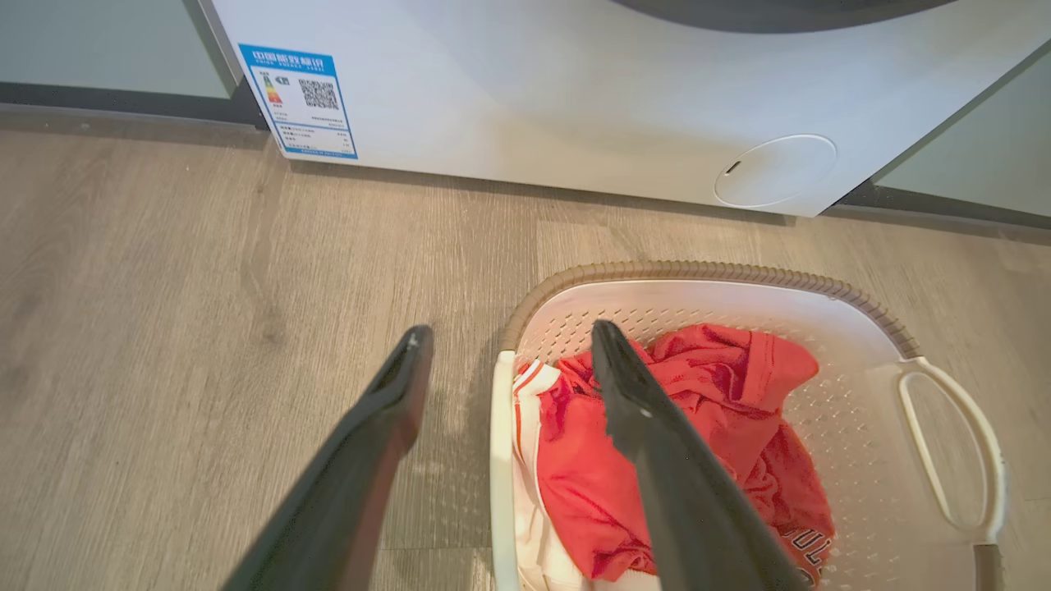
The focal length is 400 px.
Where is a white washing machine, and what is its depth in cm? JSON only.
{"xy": [735, 103], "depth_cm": 32.4}
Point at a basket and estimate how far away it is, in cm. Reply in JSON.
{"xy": [906, 547], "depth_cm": 24.6}
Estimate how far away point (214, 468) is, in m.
0.29
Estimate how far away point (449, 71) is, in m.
0.30
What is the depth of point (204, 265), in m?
0.36
